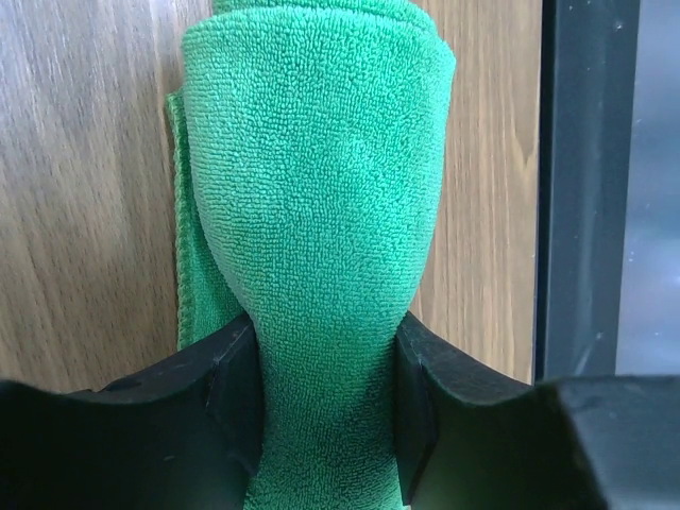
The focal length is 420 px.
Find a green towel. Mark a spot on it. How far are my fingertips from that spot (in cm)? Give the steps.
Where the fingertips would meet: pixel (326, 306), depth ≈ 14.9 cm
Green towel: pixel (315, 101), depth ≈ 9.0 cm
Ahead = object depth - fingertip depth = 9.0 - 14.9 = -5.9 cm
Right of the fingertips ≈ 0.0 cm
Down from the fingertips ≈ -5.1 cm
Total distance = sqrt(ahead^2 + right^2 + down^2) = sqrt((-5.9)^2 + 0.0^2 + (-5.1)^2) = 7.8 cm
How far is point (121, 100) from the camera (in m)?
0.12
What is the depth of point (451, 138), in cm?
21.0
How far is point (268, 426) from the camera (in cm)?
10.8
